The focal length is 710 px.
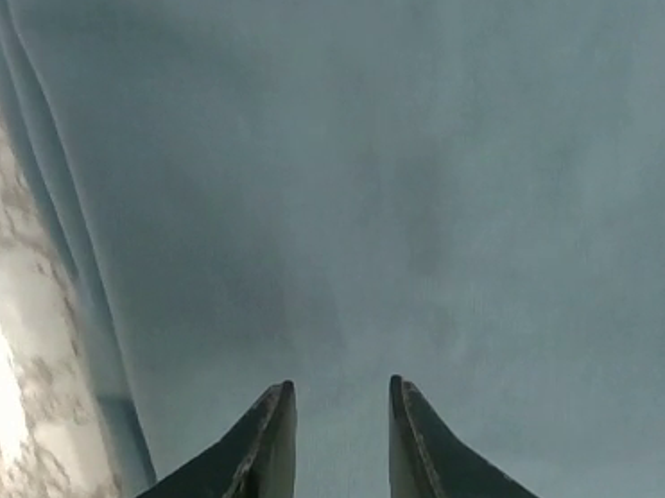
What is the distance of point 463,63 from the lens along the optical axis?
0.629 ft

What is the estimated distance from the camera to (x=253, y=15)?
0.17 m

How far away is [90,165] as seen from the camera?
17.2 centimetres

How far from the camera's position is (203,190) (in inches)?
7.06

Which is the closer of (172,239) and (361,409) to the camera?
(172,239)

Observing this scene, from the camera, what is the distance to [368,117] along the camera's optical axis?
188 millimetres

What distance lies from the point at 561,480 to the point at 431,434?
158 millimetres

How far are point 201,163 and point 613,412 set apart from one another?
165mm

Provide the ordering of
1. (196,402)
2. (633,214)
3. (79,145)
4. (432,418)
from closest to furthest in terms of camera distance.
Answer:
(432,418)
(79,145)
(196,402)
(633,214)

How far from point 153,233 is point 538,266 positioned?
0.379 ft

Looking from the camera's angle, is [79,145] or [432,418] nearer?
[432,418]

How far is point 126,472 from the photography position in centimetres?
19.9

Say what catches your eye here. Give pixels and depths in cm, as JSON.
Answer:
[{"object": "cloth", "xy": [445, 145], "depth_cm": 19.6}]

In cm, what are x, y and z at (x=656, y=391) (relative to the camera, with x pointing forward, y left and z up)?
(24.2, -11.5, -5.0)

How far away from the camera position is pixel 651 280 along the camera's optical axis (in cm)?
22.9

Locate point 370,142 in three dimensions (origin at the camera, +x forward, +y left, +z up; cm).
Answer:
(19.0, -1.0, 2.8)

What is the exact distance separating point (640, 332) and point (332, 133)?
0.422ft

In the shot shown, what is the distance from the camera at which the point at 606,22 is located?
20.1cm
